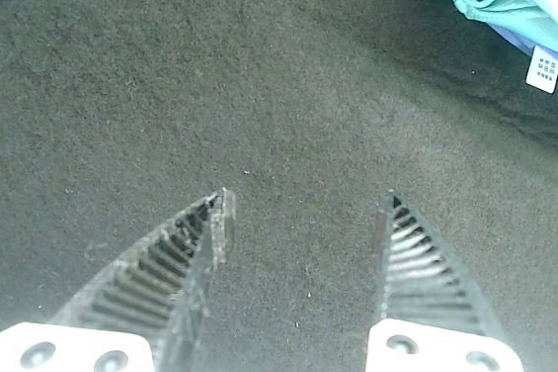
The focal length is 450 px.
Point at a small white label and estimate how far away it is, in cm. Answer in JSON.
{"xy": [545, 68], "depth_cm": 20.8}
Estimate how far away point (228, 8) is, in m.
0.211
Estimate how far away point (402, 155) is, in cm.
22.0
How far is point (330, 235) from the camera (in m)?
0.213
